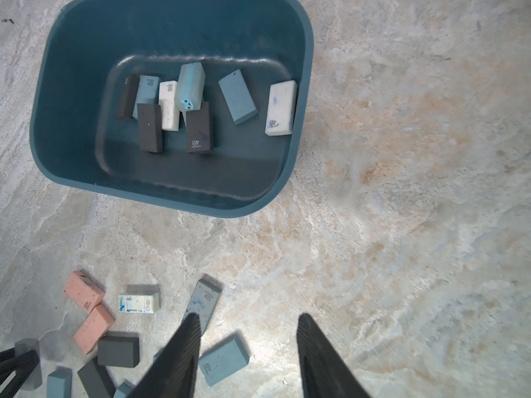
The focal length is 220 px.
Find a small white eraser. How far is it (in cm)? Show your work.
Position in the image: (281, 109)
Endpoints: (278, 135), (284, 82)
Size in pixels = √((284 − 278)² + (135 − 82)²) = 53 px
Physical size ≈ 4.7 cm
Distance = focal length × physical size / size in pixels = 220 × 4.7 / 53 = 19.5 cm
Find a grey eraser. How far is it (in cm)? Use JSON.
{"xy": [117, 353], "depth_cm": 23.3}
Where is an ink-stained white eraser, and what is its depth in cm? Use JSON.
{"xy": [133, 303], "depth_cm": 23.0}
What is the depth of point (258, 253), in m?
0.22
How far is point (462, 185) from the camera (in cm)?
18.5
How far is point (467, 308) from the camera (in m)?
0.18
